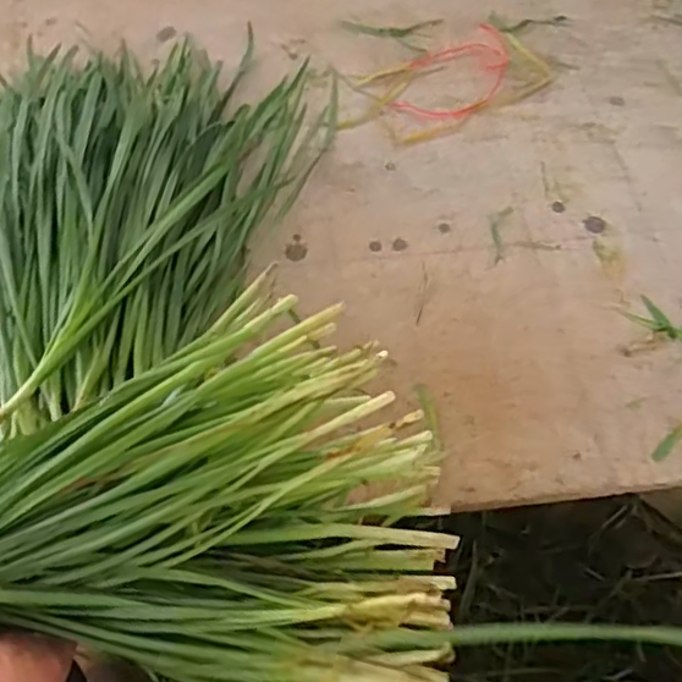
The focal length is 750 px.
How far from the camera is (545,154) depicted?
25.20 inches

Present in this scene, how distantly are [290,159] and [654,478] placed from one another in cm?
38.4

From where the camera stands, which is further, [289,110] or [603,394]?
[289,110]

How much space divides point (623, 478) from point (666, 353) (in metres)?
0.10

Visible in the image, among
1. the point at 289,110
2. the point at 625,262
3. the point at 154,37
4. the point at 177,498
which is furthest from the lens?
the point at 154,37

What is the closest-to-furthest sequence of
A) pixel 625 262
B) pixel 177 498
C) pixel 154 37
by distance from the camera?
pixel 177 498 → pixel 625 262 → pixel 154 37

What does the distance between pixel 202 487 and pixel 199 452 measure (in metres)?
0.01

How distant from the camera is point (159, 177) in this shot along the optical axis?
57.1 centimetres

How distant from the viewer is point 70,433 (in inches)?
12.98

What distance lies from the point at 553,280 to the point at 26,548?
40.6cm

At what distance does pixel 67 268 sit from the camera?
491 millimetres

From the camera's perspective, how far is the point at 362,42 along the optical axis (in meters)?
0.73

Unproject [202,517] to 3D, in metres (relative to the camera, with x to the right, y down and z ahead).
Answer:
(-0.059, 0.075, 0.315)

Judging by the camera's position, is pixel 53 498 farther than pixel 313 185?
No

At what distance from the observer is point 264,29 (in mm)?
744

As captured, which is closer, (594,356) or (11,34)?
(594,356)

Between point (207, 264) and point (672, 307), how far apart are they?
34.4 cm

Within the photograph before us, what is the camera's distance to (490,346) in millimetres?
535

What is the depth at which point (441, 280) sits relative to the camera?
0.57 metres

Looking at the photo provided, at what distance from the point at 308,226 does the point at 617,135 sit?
28.3cm

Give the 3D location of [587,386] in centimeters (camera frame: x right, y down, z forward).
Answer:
(17.0, 3.2, 51.7)

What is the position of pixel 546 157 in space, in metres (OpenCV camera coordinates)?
(0.175, -0.157, 0.639)

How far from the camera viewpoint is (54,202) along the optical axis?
0.53 meters
